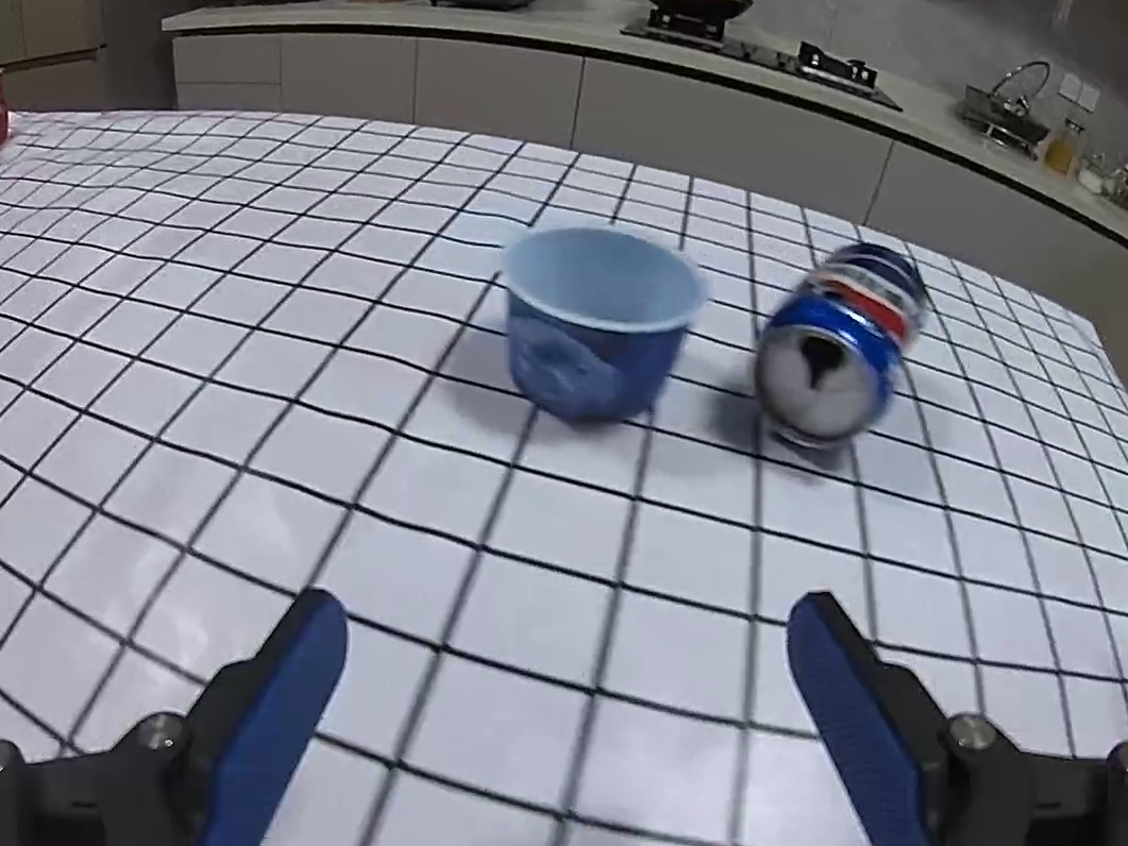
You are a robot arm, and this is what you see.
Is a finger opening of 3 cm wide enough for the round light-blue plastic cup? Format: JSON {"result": false}
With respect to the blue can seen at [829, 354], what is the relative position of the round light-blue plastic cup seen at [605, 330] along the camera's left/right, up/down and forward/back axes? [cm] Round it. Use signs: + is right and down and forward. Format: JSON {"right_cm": -9, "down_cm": -1, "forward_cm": -1}
